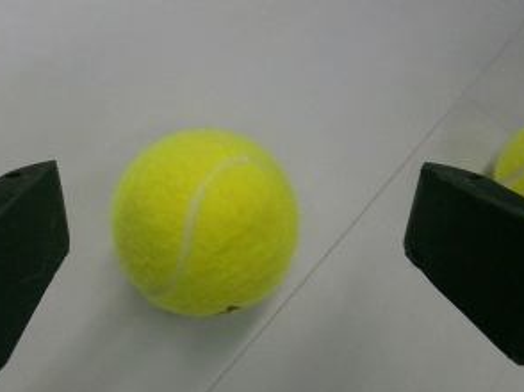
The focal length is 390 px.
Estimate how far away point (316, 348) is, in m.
0.165
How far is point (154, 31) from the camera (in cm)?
20.7
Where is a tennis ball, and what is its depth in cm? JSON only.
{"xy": [205, 218], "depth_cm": 11.0}
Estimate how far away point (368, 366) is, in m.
0.166
